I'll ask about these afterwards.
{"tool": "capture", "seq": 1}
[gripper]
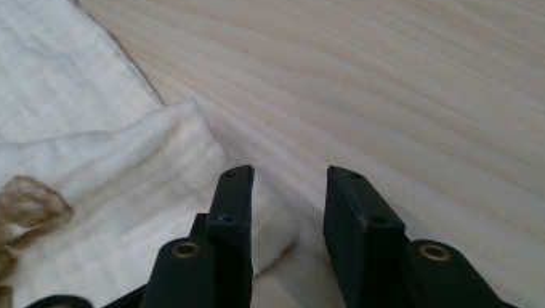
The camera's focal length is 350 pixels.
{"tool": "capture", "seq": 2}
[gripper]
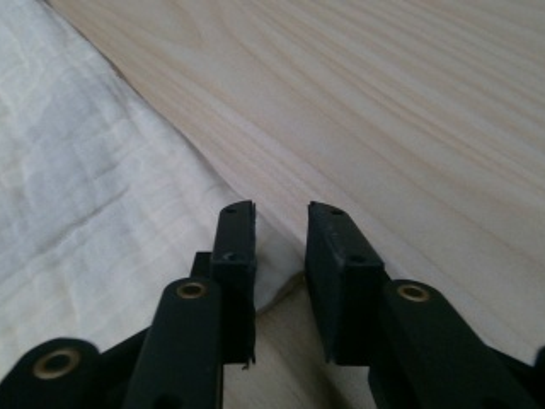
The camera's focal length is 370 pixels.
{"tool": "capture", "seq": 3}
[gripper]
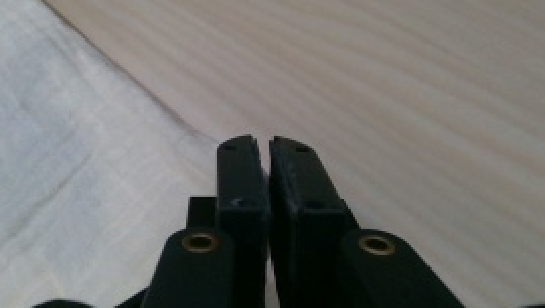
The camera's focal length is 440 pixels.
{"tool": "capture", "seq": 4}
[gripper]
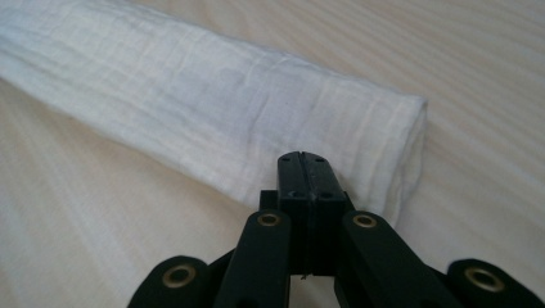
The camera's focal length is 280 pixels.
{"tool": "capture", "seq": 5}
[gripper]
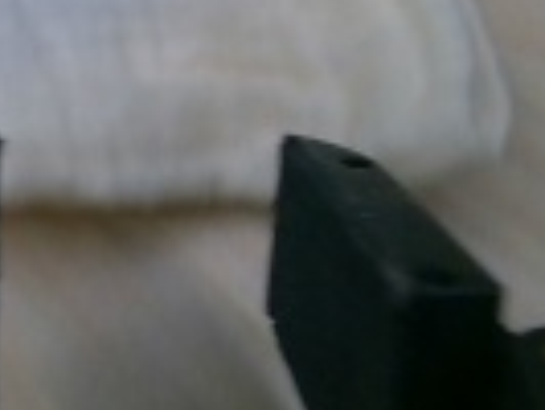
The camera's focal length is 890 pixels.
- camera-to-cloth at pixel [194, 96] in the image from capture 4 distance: 114 mm
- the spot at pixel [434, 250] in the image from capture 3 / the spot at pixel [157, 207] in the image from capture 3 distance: 88 mm
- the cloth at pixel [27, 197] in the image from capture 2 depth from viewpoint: 126 mm
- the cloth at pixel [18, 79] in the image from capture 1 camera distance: 154 mm
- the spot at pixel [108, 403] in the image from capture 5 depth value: 120 mm
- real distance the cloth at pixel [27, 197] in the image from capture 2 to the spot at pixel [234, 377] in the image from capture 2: 96 mm
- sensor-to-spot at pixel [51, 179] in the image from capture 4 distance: 125 mm
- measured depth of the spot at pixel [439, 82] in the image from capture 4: 137 mm
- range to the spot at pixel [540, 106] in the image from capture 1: 133 mm
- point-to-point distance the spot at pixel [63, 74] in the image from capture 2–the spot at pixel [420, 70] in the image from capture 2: 148 mm
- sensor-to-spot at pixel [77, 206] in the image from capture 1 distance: 108 mm
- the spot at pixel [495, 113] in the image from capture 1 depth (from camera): 133 mm
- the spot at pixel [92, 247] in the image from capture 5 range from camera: 129 mm
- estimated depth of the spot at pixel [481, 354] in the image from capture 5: 77 mm
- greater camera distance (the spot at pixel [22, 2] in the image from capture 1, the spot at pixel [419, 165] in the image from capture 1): the spot at pixel [22, 2] in the image from capture 1
